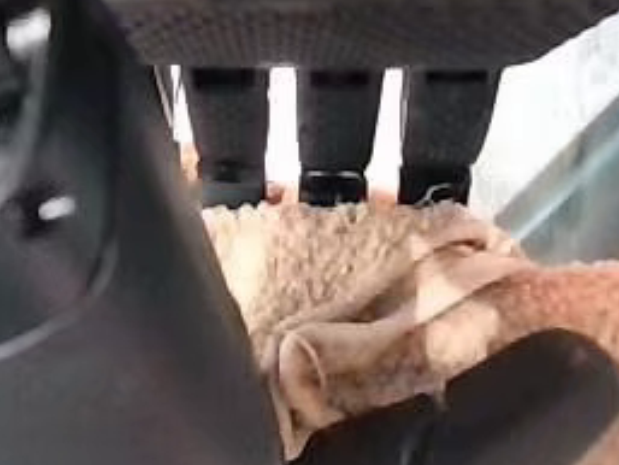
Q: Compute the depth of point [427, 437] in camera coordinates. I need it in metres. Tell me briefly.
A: That's 0.128 m.
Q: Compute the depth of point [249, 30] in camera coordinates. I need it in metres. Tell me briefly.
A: That's 0.084 m.
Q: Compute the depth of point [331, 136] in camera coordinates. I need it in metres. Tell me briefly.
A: That's 0.149 m.
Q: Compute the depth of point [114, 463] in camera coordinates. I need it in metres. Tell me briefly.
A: That's 0.076 m.
